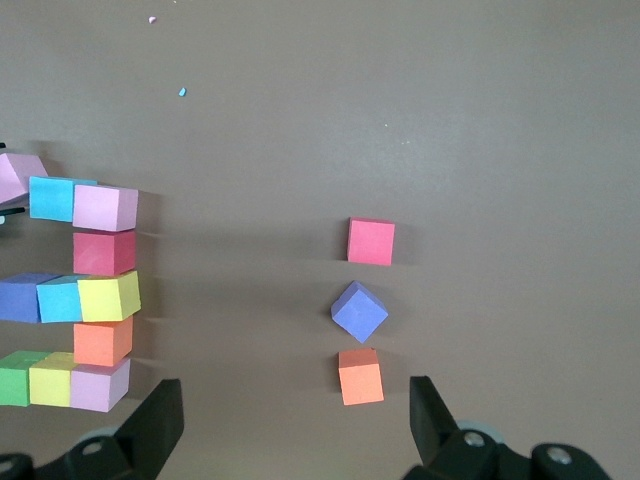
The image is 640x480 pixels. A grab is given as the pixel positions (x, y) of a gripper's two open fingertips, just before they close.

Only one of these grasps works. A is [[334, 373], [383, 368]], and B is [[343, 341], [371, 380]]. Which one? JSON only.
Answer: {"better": "A", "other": "finger_hits_object"}

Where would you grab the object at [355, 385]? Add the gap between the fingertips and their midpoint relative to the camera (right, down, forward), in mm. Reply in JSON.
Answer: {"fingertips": [[334, 378], [384, 371]], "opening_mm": 79, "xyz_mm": [57, 205, 595]}

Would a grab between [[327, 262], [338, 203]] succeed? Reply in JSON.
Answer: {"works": false, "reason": "misses"}

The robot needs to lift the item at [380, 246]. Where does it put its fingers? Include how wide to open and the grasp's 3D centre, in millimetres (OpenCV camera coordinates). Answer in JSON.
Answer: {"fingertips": [[340, 237], [396, 241]], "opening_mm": 81, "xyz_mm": [67, -3, 565]}

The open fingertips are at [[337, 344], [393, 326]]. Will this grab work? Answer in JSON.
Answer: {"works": false, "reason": "slips"}

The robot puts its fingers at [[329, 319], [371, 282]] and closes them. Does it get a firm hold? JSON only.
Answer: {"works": true}

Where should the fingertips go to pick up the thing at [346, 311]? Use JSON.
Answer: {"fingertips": [[328, 312], [386, 297]]}

